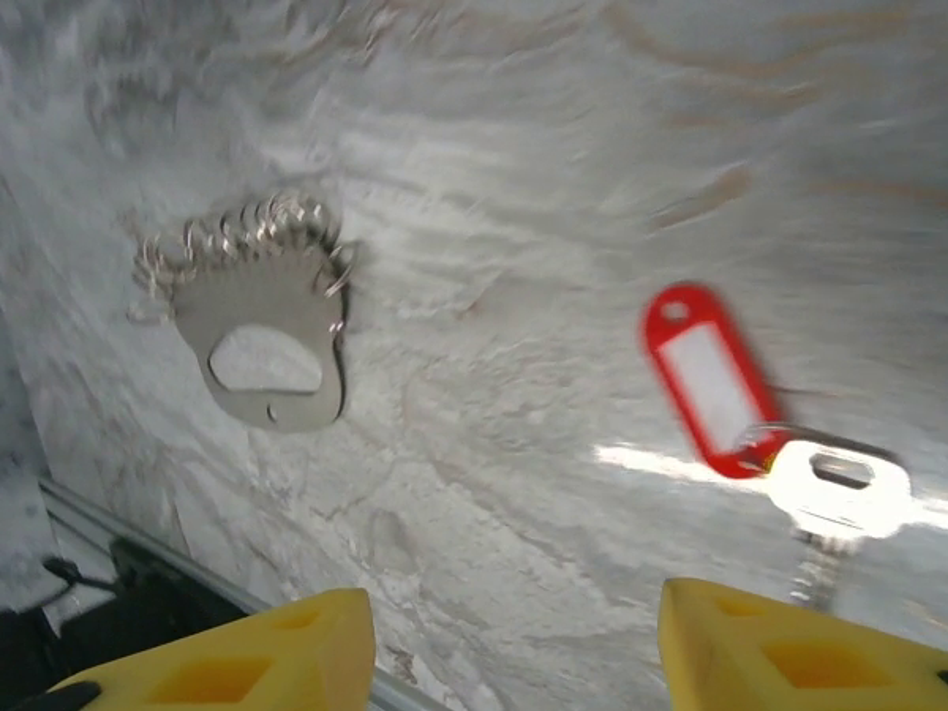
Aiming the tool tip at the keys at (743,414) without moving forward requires 2 in to the right and 0 in up.
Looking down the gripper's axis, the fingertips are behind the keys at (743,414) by 2 in.
